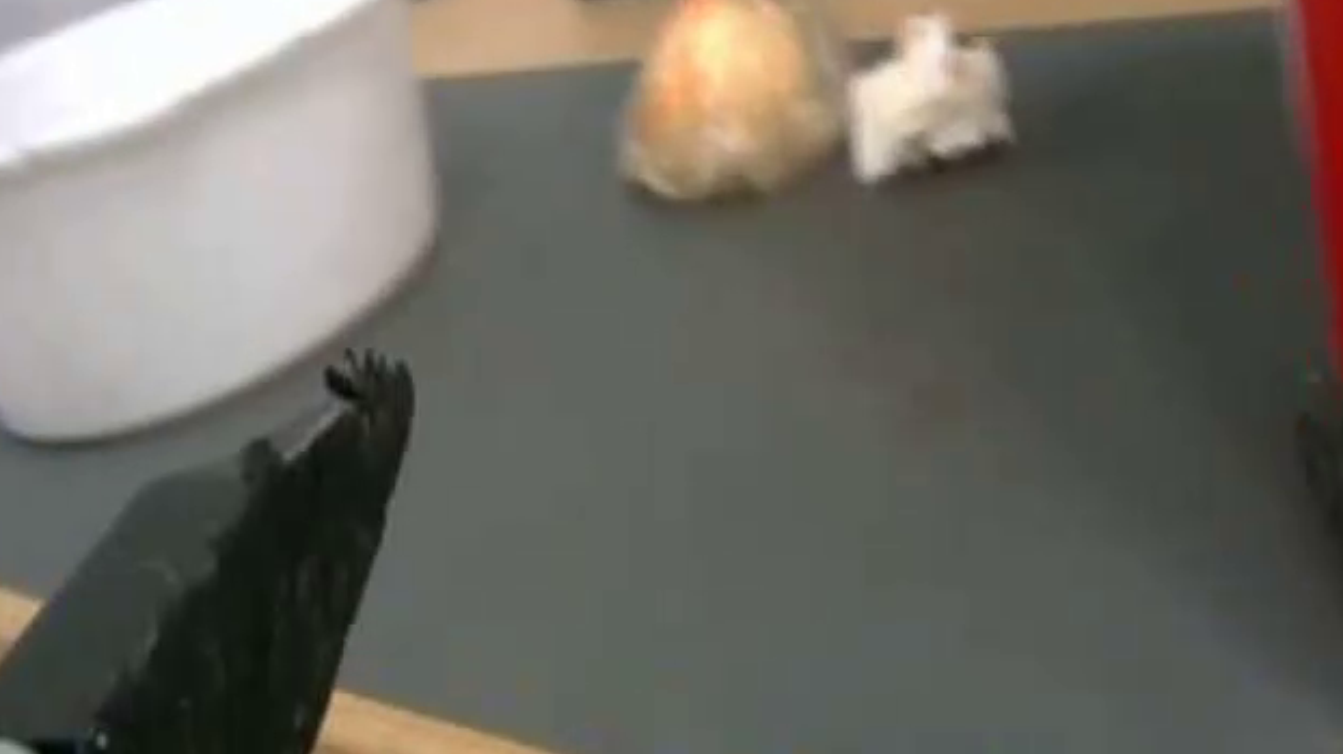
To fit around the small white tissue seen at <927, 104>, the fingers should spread 6.0 cm.
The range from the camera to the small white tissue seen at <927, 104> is 40.3 cm.
